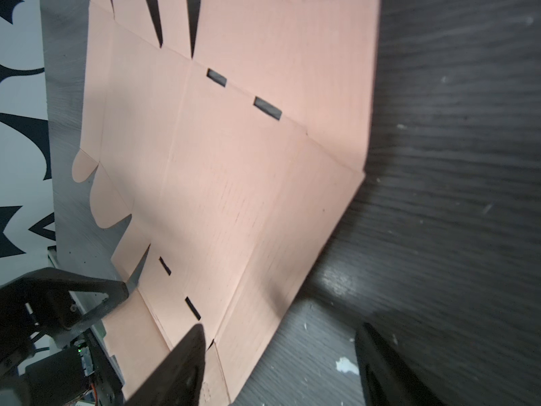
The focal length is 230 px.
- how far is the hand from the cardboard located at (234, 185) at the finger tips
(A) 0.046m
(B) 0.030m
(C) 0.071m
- (C)
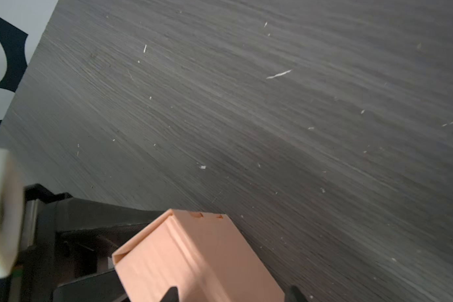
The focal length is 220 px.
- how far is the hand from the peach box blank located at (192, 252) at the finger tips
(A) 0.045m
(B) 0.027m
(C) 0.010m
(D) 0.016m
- (B)
